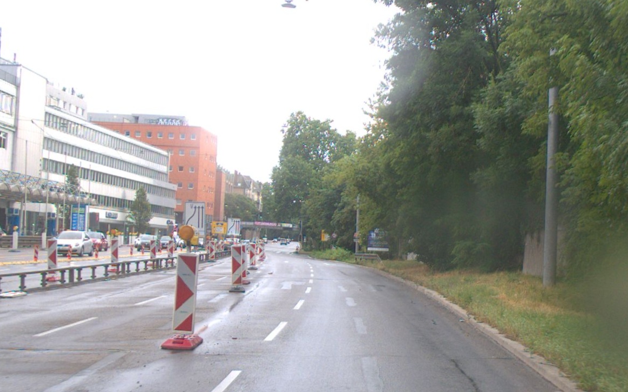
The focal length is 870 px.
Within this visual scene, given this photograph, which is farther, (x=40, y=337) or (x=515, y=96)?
(x=515, y=96)

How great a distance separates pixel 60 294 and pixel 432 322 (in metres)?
11.2

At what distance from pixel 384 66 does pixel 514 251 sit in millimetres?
8403

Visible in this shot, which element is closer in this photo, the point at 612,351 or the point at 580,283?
the point at 612,351

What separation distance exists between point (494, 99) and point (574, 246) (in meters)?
6.77

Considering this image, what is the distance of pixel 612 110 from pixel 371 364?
525 cm

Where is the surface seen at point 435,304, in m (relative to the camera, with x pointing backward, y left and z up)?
(-22.43, -3.14, -2.68)

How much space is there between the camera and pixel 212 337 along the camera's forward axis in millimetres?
12344

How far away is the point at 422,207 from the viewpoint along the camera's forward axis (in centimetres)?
3629

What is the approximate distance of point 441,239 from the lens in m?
36.5

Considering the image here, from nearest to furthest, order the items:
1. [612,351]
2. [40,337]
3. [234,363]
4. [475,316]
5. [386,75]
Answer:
[612,351] → [234,363] → [40,337] → [475,316] → [386,75]

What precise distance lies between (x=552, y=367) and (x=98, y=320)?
9250 mm

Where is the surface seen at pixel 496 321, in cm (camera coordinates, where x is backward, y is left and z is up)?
(-1514, -320, -212)

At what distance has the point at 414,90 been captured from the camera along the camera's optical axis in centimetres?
3579

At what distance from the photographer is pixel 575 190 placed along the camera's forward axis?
64.3 feet

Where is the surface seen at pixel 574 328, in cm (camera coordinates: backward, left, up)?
(-1316, -401, -195)

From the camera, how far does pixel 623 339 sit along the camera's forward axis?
38.4ft

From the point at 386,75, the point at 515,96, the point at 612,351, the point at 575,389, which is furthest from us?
the point at 386,75

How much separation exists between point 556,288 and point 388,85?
15.3 metres

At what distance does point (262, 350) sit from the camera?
12.5 metres

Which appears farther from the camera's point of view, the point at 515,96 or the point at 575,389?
the point at 515,96

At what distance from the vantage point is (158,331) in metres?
14.7

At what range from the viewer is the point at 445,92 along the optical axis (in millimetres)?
31723
